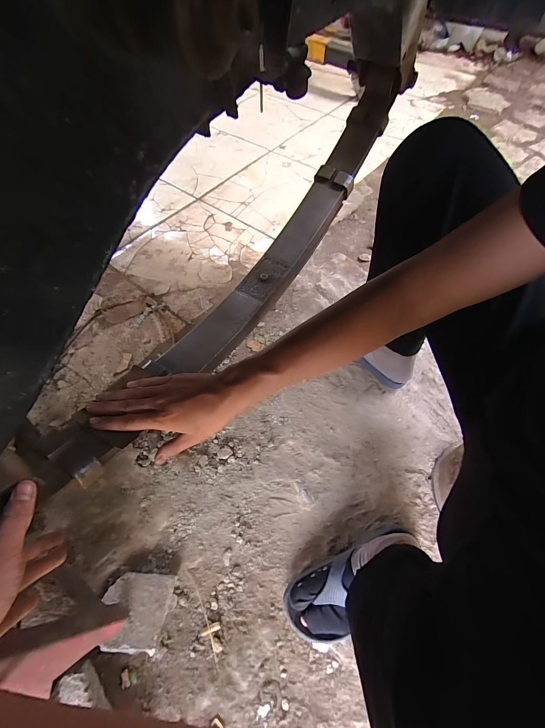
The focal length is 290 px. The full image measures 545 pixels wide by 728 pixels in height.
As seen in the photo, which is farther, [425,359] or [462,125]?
[425,359]

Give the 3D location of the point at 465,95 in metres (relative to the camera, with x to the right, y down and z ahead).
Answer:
(0.877, -1.219, 1.330)

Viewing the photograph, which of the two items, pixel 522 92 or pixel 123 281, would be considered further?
pixel 522 92

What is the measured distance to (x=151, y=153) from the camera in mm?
198

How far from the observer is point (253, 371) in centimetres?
33.9

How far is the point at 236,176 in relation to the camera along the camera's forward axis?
112.2cm

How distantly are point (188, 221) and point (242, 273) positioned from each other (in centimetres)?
30.9

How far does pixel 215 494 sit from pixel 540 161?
1.543m

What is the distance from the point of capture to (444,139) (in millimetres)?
357

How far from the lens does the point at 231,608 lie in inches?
20.07

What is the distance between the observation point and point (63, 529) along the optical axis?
0.528 meters

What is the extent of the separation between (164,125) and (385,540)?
1.886ft

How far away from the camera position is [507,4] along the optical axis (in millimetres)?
430

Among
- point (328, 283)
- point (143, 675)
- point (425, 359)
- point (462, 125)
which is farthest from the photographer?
point (328, 283)

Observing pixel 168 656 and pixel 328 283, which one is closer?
pixel 168 656

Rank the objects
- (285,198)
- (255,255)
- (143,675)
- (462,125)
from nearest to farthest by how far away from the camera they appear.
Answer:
1. (462,125)
2. (143,675)
3. (255,255)
4. (285,198)

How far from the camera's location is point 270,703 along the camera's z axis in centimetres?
45.5

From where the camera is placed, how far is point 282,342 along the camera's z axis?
1.128 ft

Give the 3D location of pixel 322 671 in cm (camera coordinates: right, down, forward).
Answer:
(8.0, 49.5, 47.3)

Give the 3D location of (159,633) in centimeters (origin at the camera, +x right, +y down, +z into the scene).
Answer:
(-17.9, 42.5, 46.5)

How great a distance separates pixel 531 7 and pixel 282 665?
106.8 cm

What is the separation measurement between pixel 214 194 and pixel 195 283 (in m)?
0.448

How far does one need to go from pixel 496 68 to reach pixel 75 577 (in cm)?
244.9
